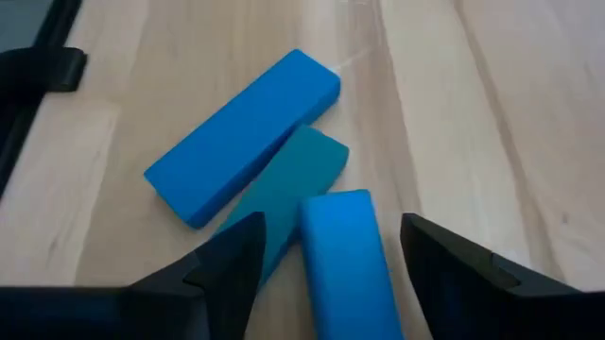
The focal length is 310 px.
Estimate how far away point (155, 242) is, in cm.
11.4
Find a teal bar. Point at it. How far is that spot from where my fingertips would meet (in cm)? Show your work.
Where the fingertips would meet: pixel (336, 224), depth ~ 10.9 cm
Teal bar: pixel (285, 193), depth ~ 10.5 cm
Forward = object depth - fingertip depth = 10.5 - 10.9 = -0.4 cm
Right of the fingertips ~ -1.8 cm
Down from the fingertips ~ -1.1 cm
Straight-line distance = sqrt(forward**2 + right**2 + down**2) = sqrt((-0.4)**2 + (-1.8)**2 + (-1.1)**2) = 2.1 cm
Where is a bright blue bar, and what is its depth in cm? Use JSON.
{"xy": [241, 137], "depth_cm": 11.5}
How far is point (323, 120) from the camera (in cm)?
13.2
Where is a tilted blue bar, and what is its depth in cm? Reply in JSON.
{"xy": [340, 227], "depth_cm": 9.4}
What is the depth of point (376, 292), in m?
0.087
